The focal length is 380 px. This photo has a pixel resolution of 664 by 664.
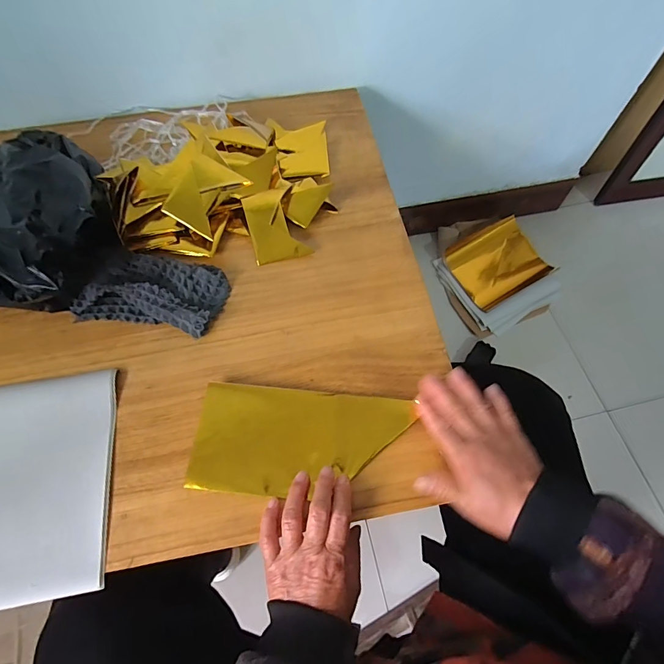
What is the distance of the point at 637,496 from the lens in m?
0.820

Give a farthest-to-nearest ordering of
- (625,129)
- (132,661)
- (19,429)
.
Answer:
1. (625,129)
2. (19,429)
3. (132,661)

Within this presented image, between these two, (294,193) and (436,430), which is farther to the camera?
(294,193)

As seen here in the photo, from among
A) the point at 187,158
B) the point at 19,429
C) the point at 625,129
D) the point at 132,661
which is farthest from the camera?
the point at 625,129

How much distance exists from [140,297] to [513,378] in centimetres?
47.3

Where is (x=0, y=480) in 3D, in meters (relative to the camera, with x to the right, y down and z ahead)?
(-0.334, 0.150, 0.385)

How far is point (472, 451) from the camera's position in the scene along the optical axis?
0.349 metres

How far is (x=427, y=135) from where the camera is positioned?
2.906ft

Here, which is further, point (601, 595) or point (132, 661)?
point (132, 661)

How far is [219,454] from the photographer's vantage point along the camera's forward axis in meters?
0.387

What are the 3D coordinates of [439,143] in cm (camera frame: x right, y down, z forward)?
(25.4, -44.5, 90.5)

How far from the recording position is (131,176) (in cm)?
48.1

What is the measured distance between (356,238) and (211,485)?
345 mm

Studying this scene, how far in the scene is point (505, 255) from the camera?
3.403ft

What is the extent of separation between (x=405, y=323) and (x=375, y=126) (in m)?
0.601

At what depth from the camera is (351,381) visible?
0.428 meters

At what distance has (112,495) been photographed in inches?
14.83

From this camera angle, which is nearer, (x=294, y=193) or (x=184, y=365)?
(x=184, y=365)

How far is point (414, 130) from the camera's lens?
874mm

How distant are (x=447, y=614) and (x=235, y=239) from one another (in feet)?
1.604

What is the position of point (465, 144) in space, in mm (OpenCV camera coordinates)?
(319, -447, 912)

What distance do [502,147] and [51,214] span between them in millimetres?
926

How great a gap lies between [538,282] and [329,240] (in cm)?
73.3
